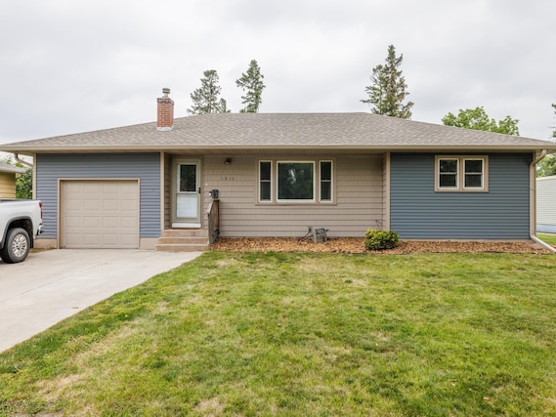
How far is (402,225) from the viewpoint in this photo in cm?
816

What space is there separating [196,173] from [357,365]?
25.5ft

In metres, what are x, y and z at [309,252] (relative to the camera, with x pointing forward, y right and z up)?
(7.18, 0.80, -1.10)

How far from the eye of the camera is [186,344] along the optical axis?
102 inches

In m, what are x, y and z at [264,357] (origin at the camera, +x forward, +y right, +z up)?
(2.34, -0.11, -1.21)

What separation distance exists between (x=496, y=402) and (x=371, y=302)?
1873 millimetres

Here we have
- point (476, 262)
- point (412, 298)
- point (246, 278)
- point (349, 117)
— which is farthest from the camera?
point (349, 117)

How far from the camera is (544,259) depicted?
620 centimetres

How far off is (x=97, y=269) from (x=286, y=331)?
4686 millimetres

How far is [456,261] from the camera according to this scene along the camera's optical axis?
605 cm

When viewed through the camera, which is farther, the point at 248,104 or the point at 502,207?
the point at 248,104

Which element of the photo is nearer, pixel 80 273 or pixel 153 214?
pixel 80 273

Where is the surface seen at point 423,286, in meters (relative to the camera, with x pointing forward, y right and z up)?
(4.26, 2.21, -1.19)

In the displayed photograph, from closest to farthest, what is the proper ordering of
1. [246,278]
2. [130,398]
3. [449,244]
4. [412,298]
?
[130,398], [412,298], [246,278], [449,244]

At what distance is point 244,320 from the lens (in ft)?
10.1

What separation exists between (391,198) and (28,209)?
29.4 ft

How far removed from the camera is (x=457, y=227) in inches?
316

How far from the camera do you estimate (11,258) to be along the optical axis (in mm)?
6278

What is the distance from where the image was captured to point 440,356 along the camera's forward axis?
2.29m

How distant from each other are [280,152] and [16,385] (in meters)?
7.51

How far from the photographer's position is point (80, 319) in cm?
319

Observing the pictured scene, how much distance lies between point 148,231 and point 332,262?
533 cm
